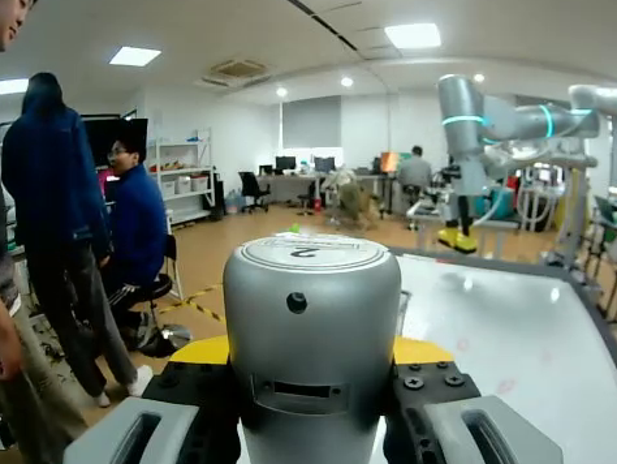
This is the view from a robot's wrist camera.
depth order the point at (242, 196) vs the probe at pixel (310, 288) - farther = The point at (242, 196)
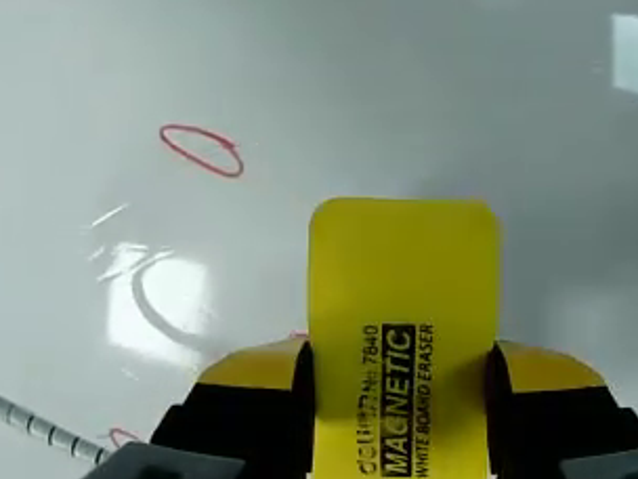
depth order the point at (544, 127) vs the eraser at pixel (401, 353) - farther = The point at (544, 127)
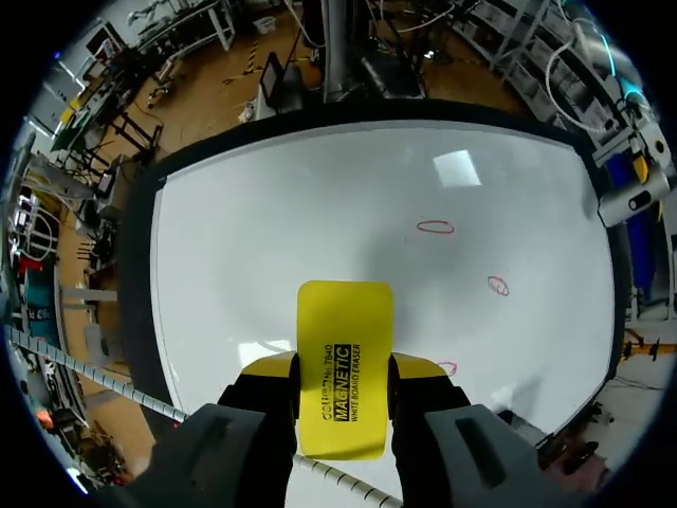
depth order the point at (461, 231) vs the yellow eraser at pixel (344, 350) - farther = The point at (461, 231)
